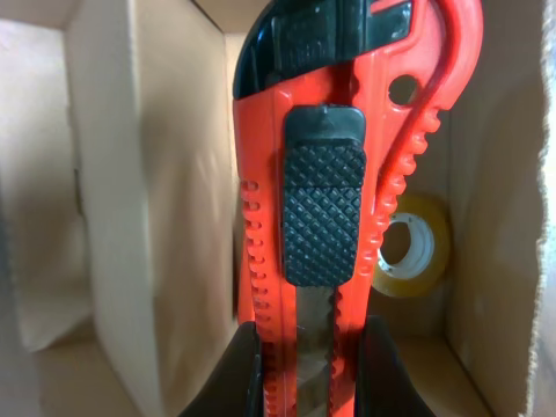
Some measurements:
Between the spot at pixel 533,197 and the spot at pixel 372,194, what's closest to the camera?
the spot at pixel 372,194

